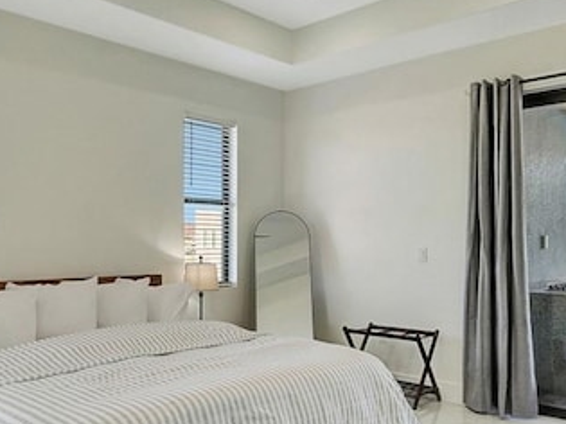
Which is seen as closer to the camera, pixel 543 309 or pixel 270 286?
pixel 543 309

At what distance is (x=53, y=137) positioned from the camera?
404cm

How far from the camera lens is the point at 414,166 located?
498 centimetres

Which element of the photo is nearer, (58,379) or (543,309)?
(58,379)

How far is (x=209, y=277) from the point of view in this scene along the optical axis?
184 inches

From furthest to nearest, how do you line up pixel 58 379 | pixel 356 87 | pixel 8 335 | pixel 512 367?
pixel 356 87 > pixel 512 367 > pixel 8 335 > pixel 58 379

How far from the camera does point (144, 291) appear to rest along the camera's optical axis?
4099mm

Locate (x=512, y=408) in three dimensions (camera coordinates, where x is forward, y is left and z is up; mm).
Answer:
(4196, -1695, -1462)

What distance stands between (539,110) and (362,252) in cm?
181

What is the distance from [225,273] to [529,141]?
2.79 metres

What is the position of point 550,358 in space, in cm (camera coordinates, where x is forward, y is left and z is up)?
(439, -204, -113)

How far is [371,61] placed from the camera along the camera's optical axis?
16.5ft

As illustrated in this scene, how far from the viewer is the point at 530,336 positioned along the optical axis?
4201 millimetres

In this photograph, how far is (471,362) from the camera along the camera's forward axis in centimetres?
441

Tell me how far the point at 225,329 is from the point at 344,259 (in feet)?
6.80

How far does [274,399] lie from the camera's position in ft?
8.09

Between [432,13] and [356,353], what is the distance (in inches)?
98.4

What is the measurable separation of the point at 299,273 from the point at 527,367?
2155 mm

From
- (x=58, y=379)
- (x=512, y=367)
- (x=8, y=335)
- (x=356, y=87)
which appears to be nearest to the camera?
(x=58, y=379)

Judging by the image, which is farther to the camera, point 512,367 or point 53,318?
point 512,367

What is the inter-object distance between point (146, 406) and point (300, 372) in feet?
2.85

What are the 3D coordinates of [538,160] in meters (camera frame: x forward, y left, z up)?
(4.58, -1.95, 0.37)

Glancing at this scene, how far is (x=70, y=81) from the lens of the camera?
4.17 m
